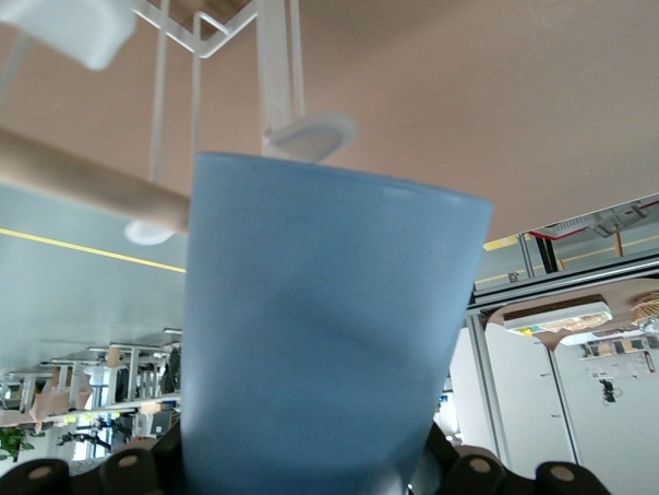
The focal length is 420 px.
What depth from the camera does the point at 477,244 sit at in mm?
98

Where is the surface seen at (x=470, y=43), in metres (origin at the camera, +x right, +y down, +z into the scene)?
(0.101, -0.146, 0.298)

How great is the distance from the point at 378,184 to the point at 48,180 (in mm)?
86

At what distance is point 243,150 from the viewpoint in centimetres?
39.7

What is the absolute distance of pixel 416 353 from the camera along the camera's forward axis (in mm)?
96

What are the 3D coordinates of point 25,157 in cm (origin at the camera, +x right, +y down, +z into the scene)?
(-7.5, -2.2, 10.5)

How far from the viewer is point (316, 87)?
0.33 m

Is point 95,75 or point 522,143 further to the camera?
point 522,143

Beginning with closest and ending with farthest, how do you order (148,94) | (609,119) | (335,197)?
(335,197), (148,94), (609,119)

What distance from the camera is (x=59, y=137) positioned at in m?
0.36

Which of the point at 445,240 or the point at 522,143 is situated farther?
the point at 522,143

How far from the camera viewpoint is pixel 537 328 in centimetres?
137.0

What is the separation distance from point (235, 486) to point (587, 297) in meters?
1.37

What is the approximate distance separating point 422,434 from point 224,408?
0.166ft

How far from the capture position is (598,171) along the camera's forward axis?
0.50 m

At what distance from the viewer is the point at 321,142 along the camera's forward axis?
0.14 metres

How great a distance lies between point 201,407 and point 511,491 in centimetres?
7.5

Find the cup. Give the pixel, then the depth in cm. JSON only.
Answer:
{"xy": [318, 343], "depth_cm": 8.8}
